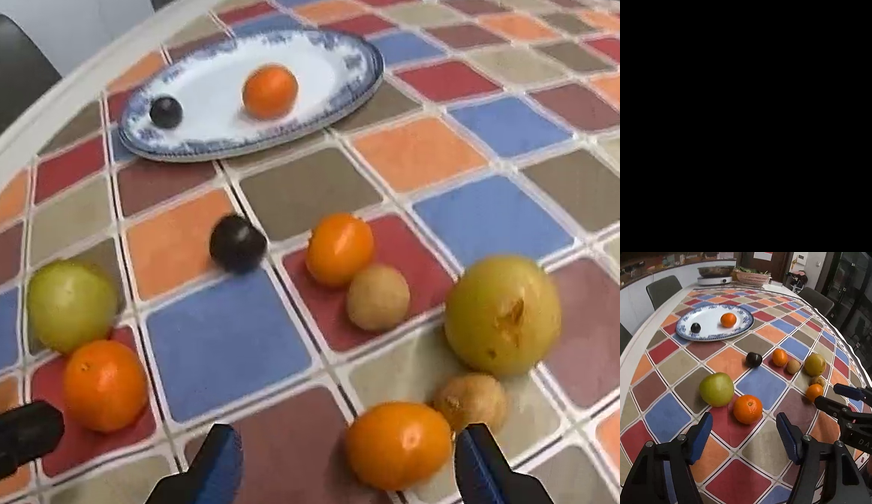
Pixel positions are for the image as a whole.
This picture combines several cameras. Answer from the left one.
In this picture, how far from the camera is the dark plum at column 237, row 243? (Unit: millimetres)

220 millimetres or so.

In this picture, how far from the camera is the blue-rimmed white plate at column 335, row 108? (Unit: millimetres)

Close to 301 millimetres.

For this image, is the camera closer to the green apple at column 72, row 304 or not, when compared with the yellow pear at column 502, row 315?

No

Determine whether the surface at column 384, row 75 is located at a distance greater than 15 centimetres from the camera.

Yes

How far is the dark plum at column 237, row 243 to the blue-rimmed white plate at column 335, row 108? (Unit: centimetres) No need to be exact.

Estimated: 13 centimetres.

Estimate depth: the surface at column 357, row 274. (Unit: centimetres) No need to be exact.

I'd say 20 centimetres.

